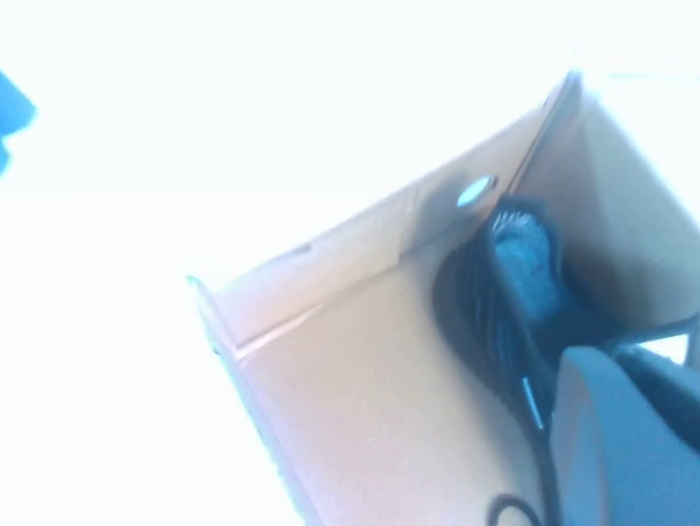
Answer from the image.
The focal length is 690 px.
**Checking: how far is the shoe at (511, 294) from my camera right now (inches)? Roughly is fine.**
14 inches

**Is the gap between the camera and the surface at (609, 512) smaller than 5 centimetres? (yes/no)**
no

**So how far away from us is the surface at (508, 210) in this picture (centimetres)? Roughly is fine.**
35 centimetres

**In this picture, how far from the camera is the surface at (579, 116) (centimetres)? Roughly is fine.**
35 centimetres

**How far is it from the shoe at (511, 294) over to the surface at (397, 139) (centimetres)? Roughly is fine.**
10 centimetres

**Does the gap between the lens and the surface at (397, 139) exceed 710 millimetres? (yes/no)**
no

